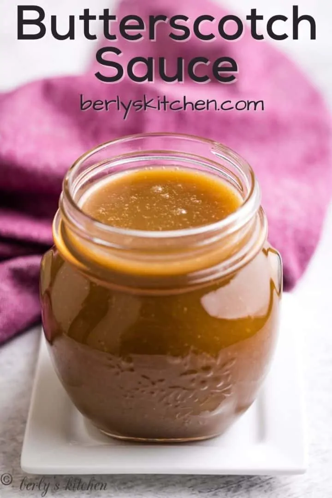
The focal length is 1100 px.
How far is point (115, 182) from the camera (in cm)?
43.0
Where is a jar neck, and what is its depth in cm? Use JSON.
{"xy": [163, 245], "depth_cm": 37.6}
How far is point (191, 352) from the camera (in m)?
0.39
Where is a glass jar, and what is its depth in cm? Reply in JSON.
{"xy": [160, 303], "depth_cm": 38.1}
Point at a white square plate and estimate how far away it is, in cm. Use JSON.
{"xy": [216, 455], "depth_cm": 41.4}
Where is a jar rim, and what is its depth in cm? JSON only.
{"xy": [175, 234], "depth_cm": 37.4}
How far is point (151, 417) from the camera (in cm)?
40.8
